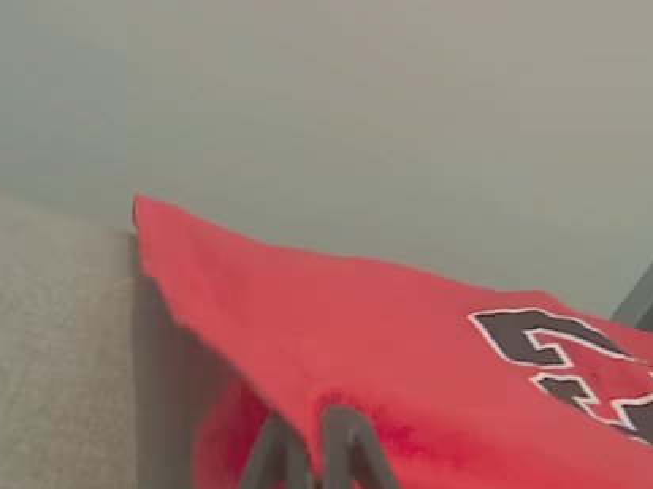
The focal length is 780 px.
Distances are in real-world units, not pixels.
Kindly provide the distance between the spot at pixel column 160, row 470 and the spot at pixel column 67, row 284. Answer in a sentence. Answer: I'd say 0.081 meters.
depth of the spot at pixel column 32, row 90
Tell me briefly. Answer: Roughly 0.537 meters from the viewpoint.
Find the depth of the spot at pixel column 160, row 470. Answer in a sentence. Answer: I'd estimate 0.183 meters.
If I'm looking through this camera, how far away is the spot at pixel column 255, row 157? Answer in a sentence. Answer: It's about 0.566 meters away.
depth of the spot at pixel column 67, row 284
Tell me briefly. Answer: 0.240 meters from the camera.
Identify the one closer to the camera: the spot at pixel column 145, row 486 or the spot at pixel column 574, row 244. Answer in a sentence. Answer: Pretty sure it's the spot at pixel column 145, row 486.
In this photo, does the spot at pixel column 603, row 108 lie less than 0.3 meters from the point the shot was taken from? Answer: no
